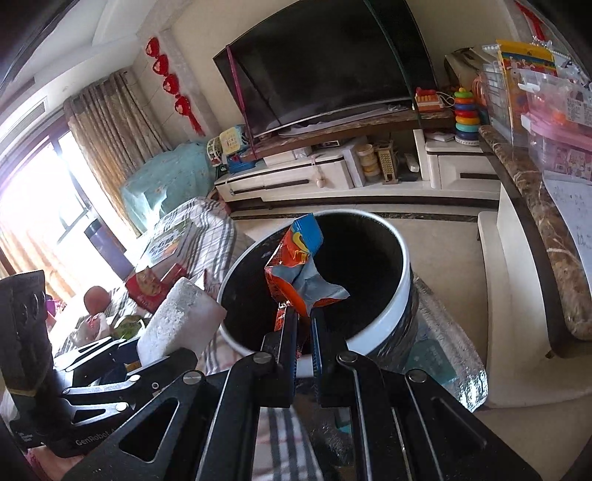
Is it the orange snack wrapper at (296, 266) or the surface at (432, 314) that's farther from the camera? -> the surface at (432, 314)
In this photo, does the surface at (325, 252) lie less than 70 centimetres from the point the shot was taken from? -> yes
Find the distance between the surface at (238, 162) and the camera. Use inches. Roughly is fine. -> 60 inches
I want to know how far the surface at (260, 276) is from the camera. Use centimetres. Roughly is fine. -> 29 centimetres
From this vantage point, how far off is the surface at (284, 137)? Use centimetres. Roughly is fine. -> 126 centimetres
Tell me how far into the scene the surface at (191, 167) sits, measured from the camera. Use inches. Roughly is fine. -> 65 inches
